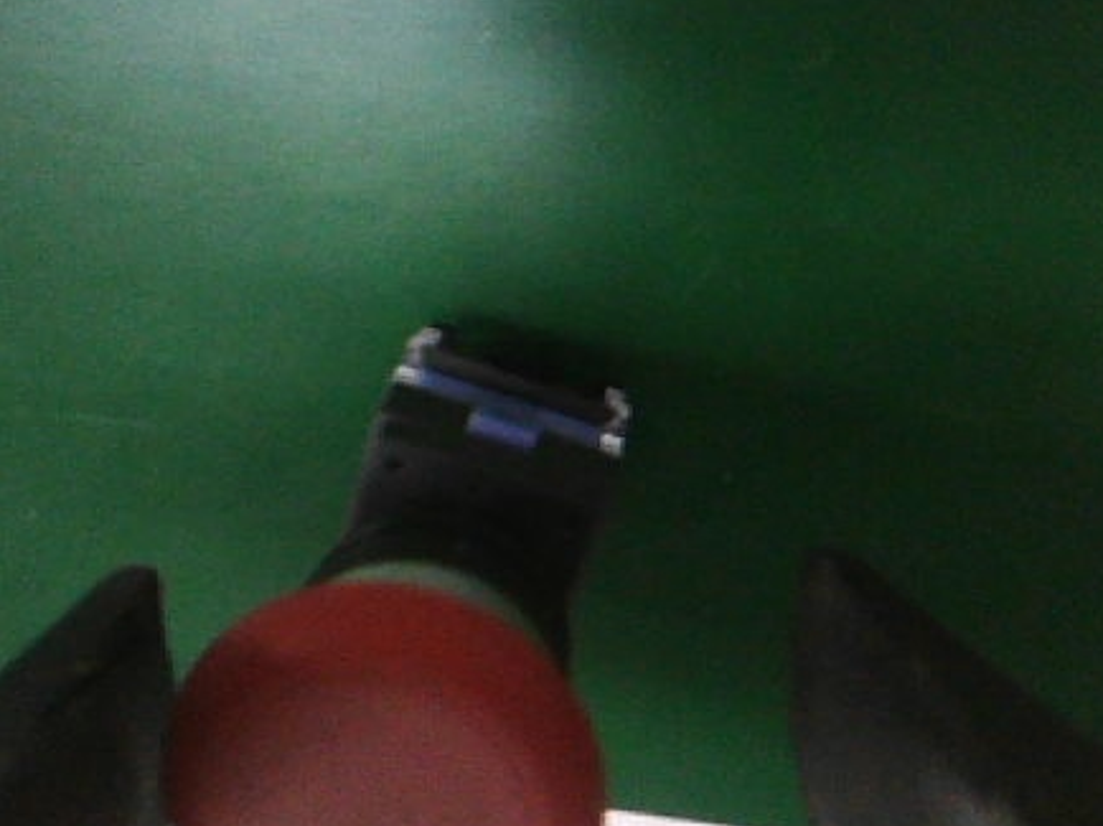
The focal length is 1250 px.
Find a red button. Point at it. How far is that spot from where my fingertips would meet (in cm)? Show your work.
Where the fingertips would meet: pixel (507, 659), depth ≈ 11.7 cm
Red button: pixel (385, 763), depth ≈ 9.5 cm
Ahead = object depth − fingertip depth = 9.5 − 11.7 = -2.2 cm
Right of the fingertips ≈ -1.0 cm
Down from the fingertips ≈ 0.2 cm
Total distance = √(ahead² + right² + down²) = √((-2.2)² + (-1.0)² + 0.2²) = 2.4 cm
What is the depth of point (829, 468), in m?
0.170
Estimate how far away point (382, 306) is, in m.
0.170
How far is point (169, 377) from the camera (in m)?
0.177
